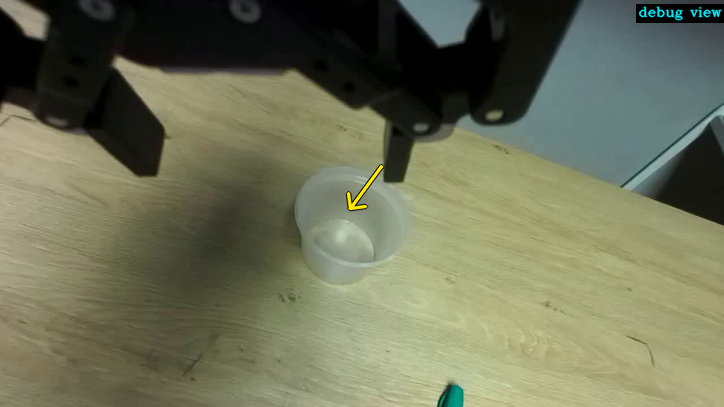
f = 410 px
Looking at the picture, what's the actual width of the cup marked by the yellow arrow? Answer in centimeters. approx. 11.7 cm
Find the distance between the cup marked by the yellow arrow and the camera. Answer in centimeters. approx. 46.5 cm
